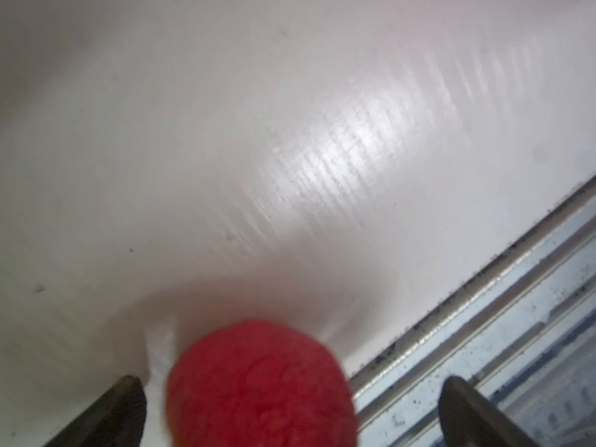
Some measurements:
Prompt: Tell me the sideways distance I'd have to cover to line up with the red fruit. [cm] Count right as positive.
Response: -0.7

